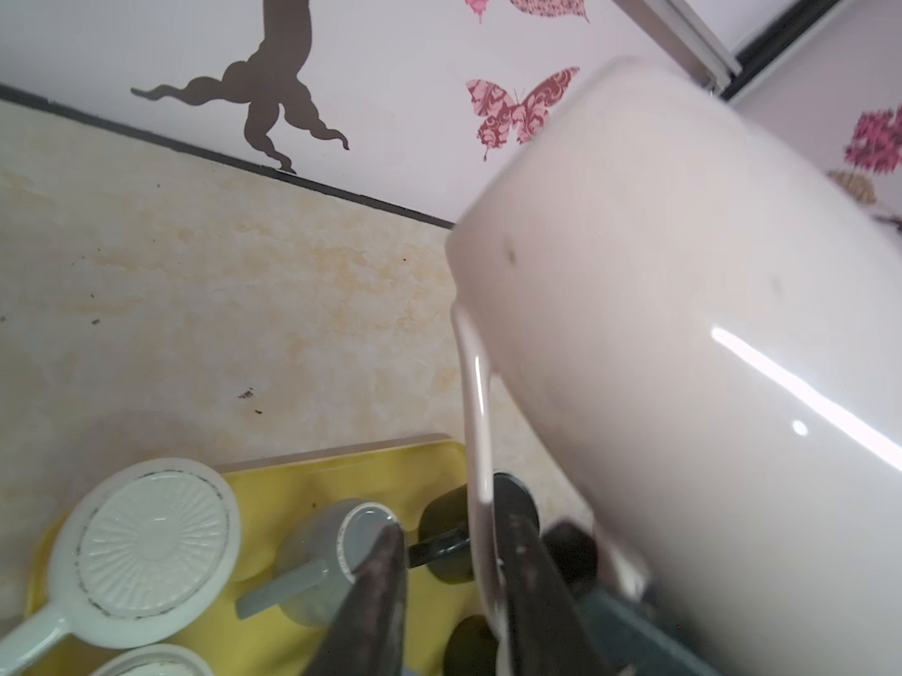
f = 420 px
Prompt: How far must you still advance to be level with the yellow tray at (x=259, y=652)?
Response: 11 centimeters

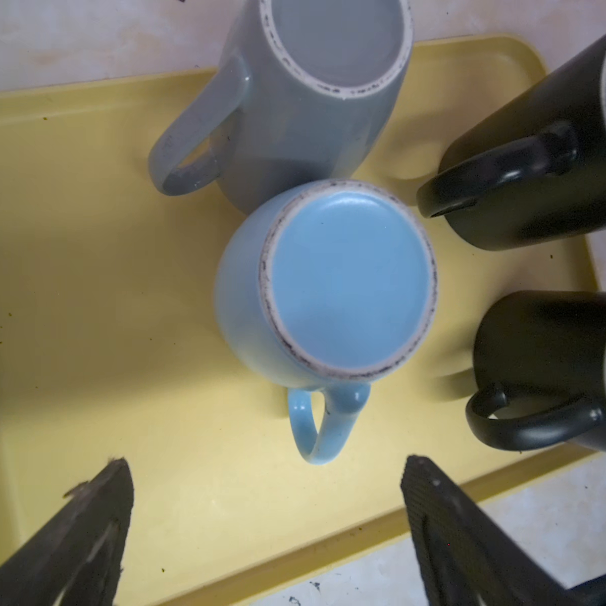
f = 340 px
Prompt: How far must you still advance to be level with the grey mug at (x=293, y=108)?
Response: 6 centimeters

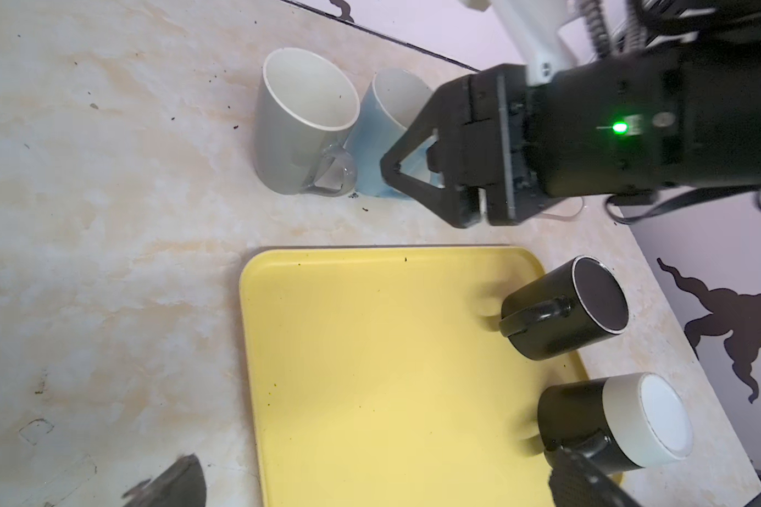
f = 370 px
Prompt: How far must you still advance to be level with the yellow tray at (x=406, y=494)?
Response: 12 centimeters

